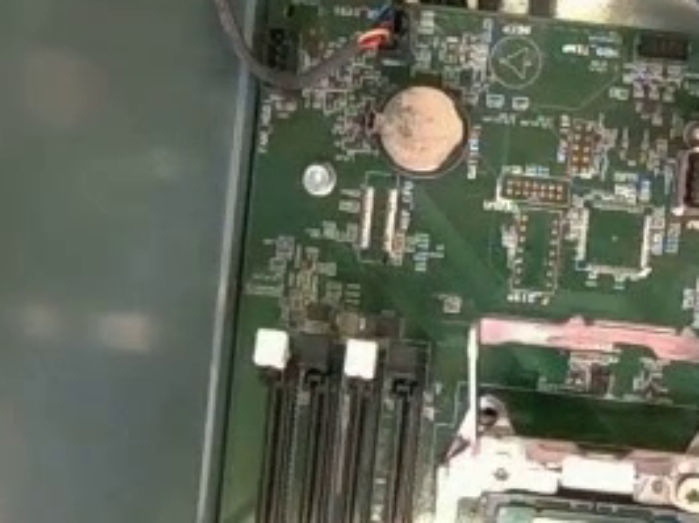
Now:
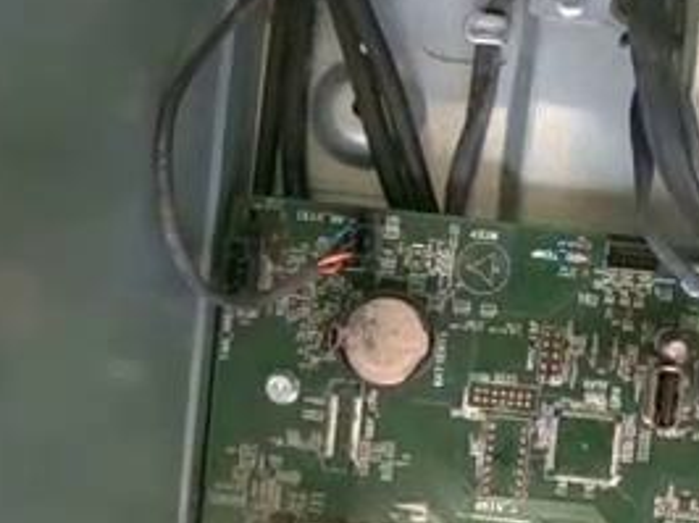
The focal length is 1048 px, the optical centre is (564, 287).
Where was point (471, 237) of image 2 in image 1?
[504, 32]
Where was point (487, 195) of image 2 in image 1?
[518, 4]
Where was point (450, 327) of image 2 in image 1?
[483, 120]
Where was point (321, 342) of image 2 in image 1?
[358, 134]
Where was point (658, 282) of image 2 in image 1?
[687, 76]
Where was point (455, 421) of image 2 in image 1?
[488, 213]
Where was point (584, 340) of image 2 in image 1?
[615, 133]
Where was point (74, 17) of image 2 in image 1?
out of view
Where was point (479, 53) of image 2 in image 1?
out of view
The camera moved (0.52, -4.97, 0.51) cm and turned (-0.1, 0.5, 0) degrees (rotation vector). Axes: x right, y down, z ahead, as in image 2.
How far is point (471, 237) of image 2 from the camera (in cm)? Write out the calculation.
Match in image 1: (504, 32)
Lens distortion: small
Corrected for the turn = (504, 32) rotated by (0.1, -0.5, 0) degrees = (495, 30)
Disparity in y = 30 - 237 = -207 px
Pixels from centre = 30 - 287 = -257 px
Depth = (focal length * move down - pixels from centre * move ahead) / disparity = (1048 * (-4.97) - (-257) * 0.51) / (-207) = (-5208.56 - (-131.07)) / (-207) = -5077.49 / (-207) = 24.5 cm
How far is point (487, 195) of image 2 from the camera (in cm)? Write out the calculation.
Match in image 1: (518, 4)
Lens distortion: small
Corrected for the turn = (518, 4) rotated by (0.1, -0.5, 0) degrees = (509, 2)
Disparity in y = 2 - 195 = -193 px
Pixels from centre = 2 - 287 = -285 px
Depth = (focal length * move down - pixels from centre * move ahead) / disparity = (1048 * (-4.97) - (-285) * 0.51) / (-193) = (-5208.56 - (-145.35)) / (-193) = -5063.21 / (-193) = 26.2 cm
